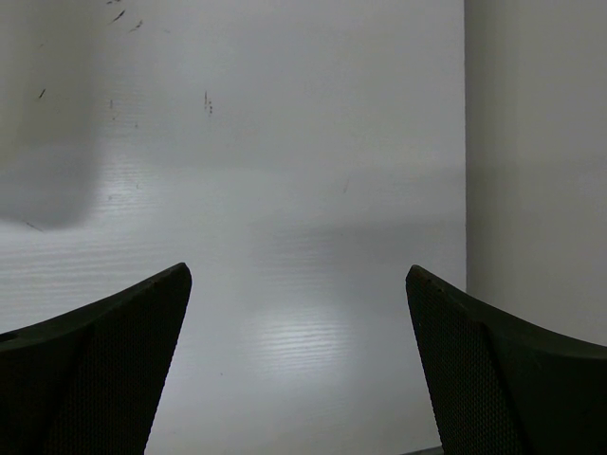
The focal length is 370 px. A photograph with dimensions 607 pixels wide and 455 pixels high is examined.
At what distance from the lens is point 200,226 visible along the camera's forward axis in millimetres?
302

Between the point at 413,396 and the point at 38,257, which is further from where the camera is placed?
the point at 413,396

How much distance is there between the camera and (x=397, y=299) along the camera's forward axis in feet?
1.139

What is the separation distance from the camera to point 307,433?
33.9 centimetres

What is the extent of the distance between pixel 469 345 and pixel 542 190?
10.87 inches

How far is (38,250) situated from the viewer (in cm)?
27.7

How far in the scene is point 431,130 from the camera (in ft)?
1.115

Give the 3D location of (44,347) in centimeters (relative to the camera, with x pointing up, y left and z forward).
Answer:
(-2.3, 5.0, 6.9)

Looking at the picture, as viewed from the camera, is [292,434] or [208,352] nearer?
[208,352]

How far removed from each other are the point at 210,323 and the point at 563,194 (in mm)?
303

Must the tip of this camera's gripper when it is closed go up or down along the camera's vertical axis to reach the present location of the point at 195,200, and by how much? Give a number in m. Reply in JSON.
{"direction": "up", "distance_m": 0.039}

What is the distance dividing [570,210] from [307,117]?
22.0 cm

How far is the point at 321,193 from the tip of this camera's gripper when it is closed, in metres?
0.180

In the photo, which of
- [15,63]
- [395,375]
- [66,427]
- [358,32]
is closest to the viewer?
[66,427]

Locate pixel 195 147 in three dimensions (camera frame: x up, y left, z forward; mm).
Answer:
(62, 93, 296)

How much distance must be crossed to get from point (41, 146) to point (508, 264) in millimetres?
406

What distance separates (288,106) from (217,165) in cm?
7.6

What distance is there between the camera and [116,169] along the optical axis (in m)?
0.284

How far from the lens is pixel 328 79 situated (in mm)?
315

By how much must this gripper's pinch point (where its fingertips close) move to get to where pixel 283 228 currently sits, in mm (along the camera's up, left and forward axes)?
(16, 19, 168)

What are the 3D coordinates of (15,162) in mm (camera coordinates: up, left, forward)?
(45, 216, 269)

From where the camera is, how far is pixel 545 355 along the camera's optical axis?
61 millimetres

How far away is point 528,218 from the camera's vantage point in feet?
1.067

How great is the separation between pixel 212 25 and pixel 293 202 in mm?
154

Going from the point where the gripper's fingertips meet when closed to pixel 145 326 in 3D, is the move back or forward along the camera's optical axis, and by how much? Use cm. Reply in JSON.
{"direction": "back", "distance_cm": 4.0}

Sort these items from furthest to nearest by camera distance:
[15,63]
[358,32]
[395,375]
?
[395,375] > [358,32] > [15,63]

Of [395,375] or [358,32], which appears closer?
[358,32]
